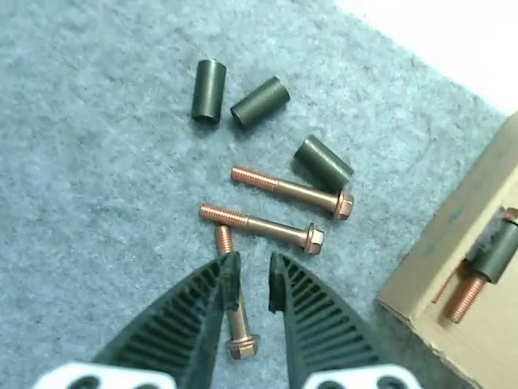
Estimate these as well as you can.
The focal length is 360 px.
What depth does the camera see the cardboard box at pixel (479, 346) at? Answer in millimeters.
It's about 216 mm away.
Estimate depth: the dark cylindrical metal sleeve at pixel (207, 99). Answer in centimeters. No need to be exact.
That's 21 cm.
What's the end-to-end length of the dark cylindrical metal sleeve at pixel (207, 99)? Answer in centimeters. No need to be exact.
I'd guess 4 cm.
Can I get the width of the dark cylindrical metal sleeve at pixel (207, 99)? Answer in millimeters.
Somewhere near 17 mm.
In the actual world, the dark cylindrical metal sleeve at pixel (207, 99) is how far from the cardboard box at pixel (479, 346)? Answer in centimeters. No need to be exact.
Approximately 22 cm.
